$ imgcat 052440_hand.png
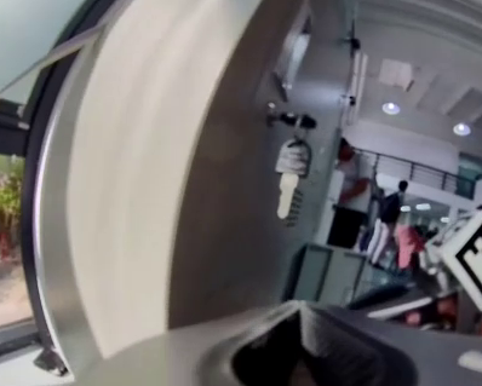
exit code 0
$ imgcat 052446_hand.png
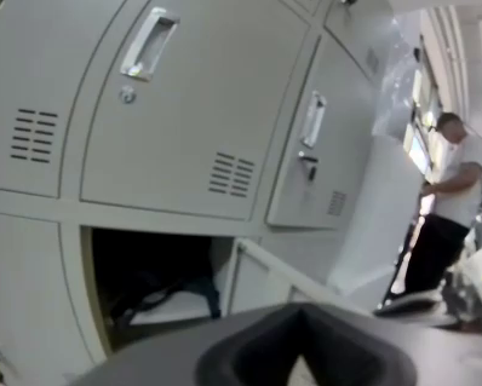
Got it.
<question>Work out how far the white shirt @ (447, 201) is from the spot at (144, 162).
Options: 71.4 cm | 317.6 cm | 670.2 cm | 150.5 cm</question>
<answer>150.5 cm</answer>
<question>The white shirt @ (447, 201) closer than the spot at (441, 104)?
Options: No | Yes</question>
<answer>Yes</answer>
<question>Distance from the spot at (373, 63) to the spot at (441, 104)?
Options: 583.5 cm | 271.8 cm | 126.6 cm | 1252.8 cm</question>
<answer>583.5 cm</answer>
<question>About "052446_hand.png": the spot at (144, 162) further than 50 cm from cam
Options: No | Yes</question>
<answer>No</answer>
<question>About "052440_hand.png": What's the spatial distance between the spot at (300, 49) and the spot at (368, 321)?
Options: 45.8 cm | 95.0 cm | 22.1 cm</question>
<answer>22.1 cm</answer>
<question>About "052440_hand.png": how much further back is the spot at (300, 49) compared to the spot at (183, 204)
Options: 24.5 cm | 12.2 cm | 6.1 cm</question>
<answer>6.1 cm</answer>
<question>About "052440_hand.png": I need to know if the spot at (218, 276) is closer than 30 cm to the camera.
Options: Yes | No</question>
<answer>Yes</answer>
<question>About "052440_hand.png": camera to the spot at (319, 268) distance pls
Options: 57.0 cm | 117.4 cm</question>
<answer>57.0 cm</answer>
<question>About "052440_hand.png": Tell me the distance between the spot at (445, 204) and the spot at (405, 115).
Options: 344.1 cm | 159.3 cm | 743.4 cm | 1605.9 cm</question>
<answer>344.1 cm</answer>
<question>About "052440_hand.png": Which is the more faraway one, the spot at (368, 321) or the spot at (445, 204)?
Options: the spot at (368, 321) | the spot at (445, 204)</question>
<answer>the spot at (445, 204)</answer>
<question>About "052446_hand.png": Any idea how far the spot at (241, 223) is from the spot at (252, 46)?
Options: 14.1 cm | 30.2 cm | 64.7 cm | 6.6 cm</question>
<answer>30.2 cm</answer>
